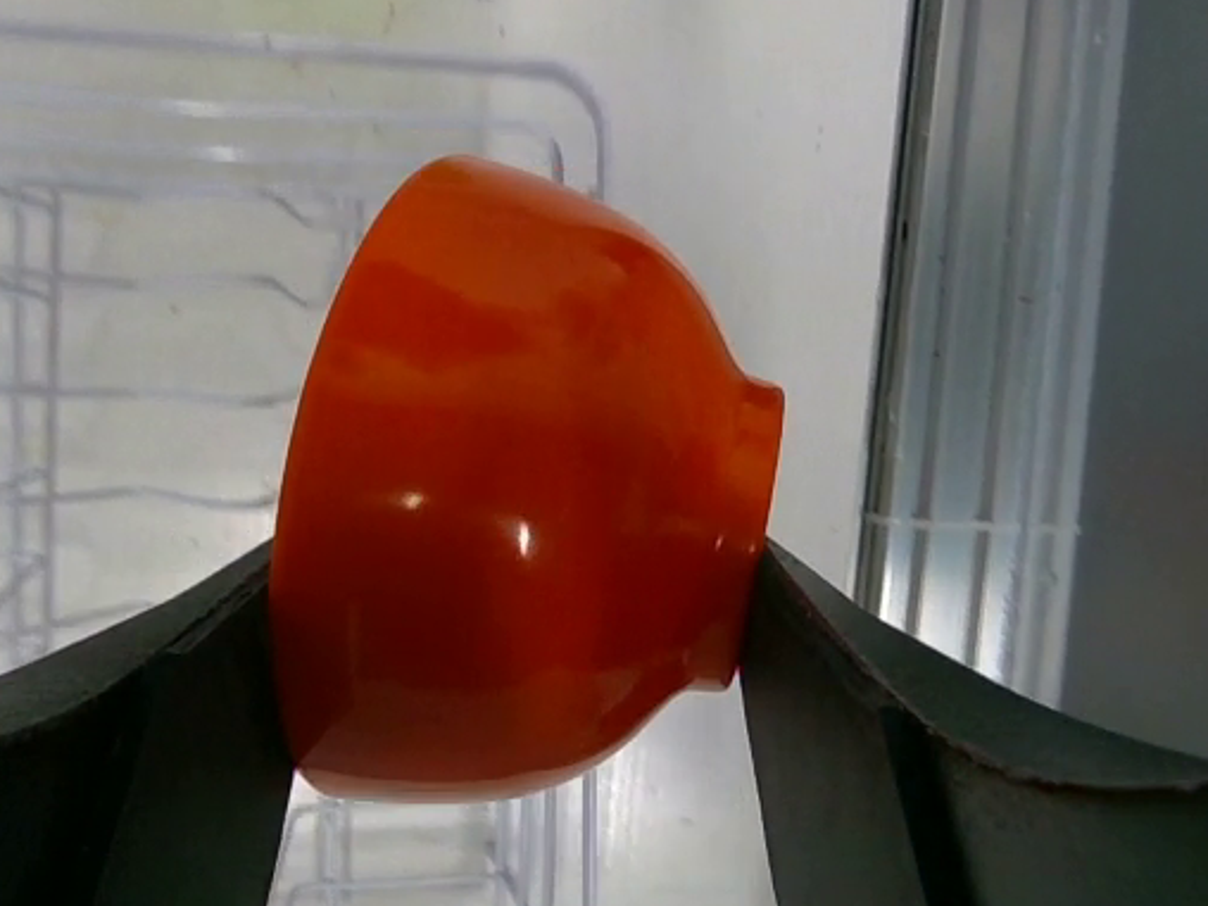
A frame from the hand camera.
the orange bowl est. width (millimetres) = 66
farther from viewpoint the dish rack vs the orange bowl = dish rack
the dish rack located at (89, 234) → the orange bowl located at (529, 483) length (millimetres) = 299
